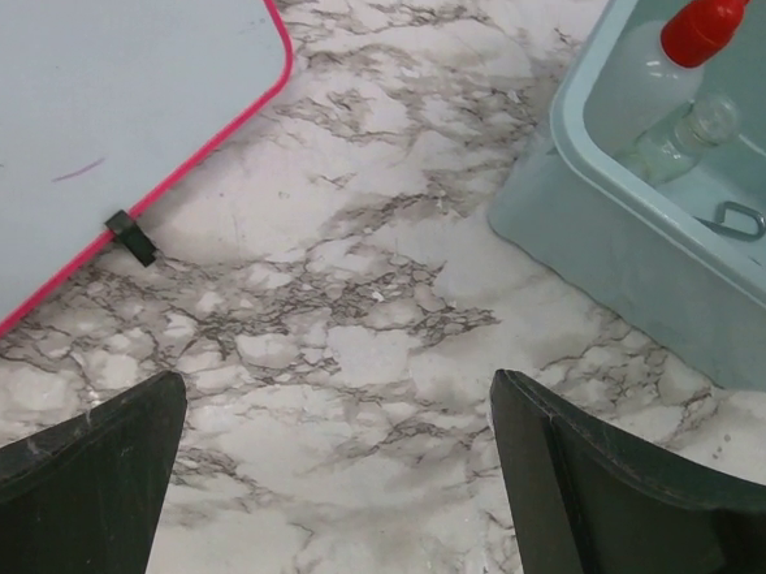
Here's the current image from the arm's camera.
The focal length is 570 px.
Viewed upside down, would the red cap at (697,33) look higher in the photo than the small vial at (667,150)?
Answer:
No.
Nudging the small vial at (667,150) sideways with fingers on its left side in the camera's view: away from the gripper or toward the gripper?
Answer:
Away from the gripper.
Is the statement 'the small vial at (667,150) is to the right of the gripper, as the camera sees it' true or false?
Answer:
True.
